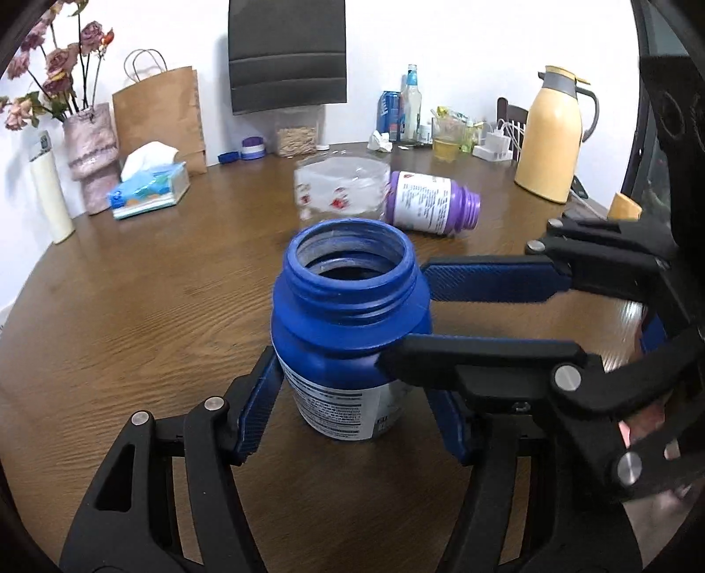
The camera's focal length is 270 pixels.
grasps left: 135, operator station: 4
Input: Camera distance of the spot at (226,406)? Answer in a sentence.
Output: The distance from the camera to the spot at (226,406) is 7.0 cm.
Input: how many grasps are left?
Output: 135 grasps
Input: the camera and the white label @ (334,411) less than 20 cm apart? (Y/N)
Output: Y
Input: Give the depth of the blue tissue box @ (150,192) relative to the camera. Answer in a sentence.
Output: From the lens, the blue tissue box @ (150,192) is about 33.4 cm away.
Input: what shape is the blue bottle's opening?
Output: The opening is round.
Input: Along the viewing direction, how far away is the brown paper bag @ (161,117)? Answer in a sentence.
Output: The brown paper bag @ (161,117) appears at a camera distance of 39.6 cm.
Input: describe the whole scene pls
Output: An open blue bottle sits between the black gripper fingers over a brown wooden table. Behind it are a clear container, a purple bottle on its side, a tissue box, a vase of dried-looking flowers and a yellow jug. A brown paper bag stands near a white wall, and a black bag-like item is up against the wall.
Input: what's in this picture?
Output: A gripper with black fingers is around an open blue bottle on a wooden table, with various household items behind it.
